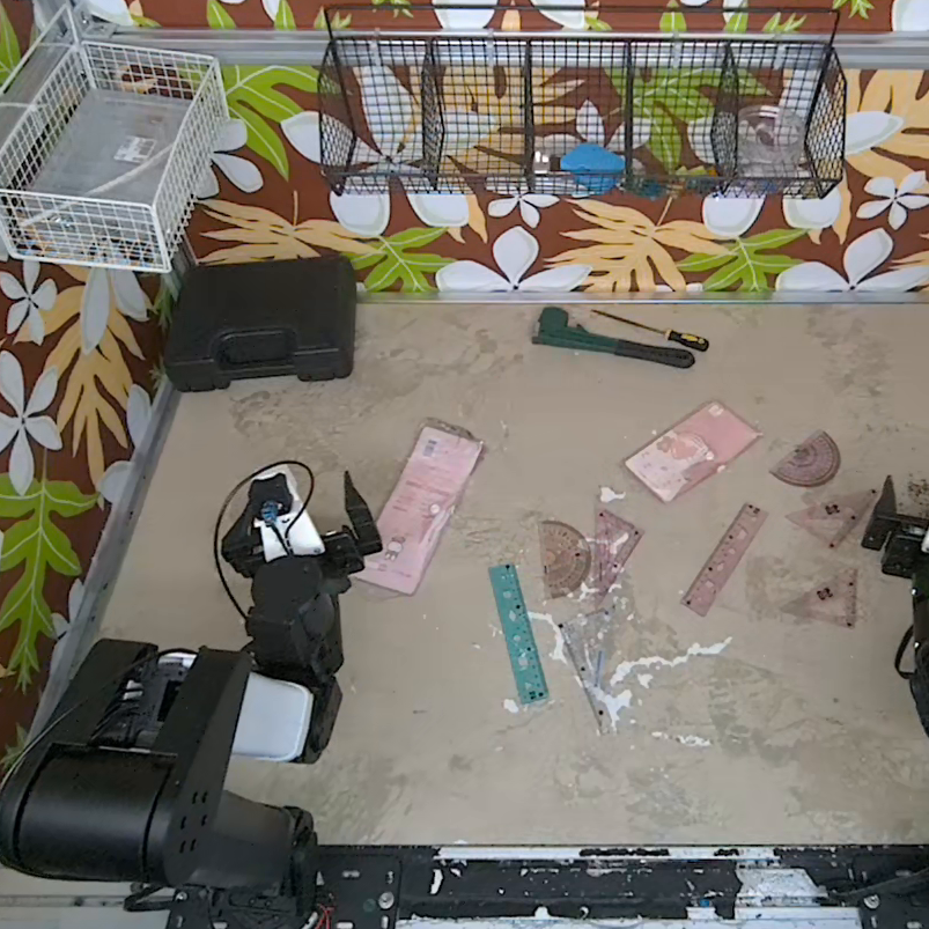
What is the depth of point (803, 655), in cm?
90.6
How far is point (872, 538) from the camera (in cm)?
85.6
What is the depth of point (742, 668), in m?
0.896
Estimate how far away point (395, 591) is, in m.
0.940
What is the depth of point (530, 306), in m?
1.232
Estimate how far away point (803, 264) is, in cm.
122.8
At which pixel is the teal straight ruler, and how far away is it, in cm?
(508, 588), 95.0 cm
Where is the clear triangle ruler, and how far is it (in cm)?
(604, 641), 91.0 cm
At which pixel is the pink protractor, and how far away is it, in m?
(565, 552), 0.979 m
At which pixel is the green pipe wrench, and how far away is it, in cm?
(557, 326), 117.9 cm
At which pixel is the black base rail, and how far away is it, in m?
(241, 897), 0.690 m
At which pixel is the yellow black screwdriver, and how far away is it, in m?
(698, 344), 1.162 m
